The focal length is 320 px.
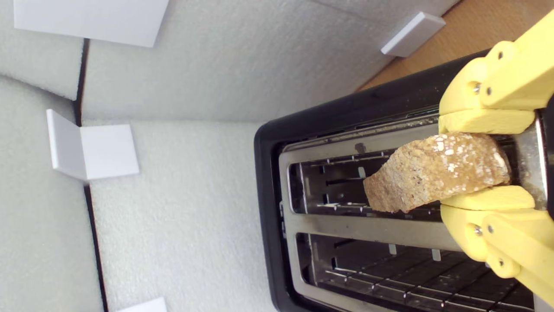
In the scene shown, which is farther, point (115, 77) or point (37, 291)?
point (115, 77)

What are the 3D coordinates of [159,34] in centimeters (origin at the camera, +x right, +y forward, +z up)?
(-11.9, 35.8, 14.1)

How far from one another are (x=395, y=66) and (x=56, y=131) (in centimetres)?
50.7

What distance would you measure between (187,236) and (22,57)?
27.0 cm

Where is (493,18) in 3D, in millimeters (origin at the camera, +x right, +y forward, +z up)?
(304, 428, 193)

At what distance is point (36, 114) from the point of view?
0.370 metres

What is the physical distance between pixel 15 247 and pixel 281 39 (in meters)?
0.367

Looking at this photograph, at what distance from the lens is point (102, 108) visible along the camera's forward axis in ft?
1.396

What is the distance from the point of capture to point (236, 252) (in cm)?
45.0

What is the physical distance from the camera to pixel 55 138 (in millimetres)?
378

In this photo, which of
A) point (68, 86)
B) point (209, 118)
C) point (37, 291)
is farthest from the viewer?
point (209, 118)

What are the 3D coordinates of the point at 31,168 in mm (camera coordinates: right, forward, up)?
(-247, 337, -6)

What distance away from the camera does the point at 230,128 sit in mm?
540

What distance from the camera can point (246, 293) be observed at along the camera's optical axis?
43.5cm

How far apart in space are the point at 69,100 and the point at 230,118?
230 millimetres

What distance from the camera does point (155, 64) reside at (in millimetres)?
392

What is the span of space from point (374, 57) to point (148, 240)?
436 mm

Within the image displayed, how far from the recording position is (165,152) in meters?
0.455

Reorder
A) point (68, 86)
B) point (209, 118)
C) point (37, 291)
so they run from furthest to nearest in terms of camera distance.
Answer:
point (209, 118)
point (68, 86)
point (37, 291)

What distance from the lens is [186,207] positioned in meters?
0.438

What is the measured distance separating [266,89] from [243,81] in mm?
49

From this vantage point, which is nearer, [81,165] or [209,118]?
[81,165]
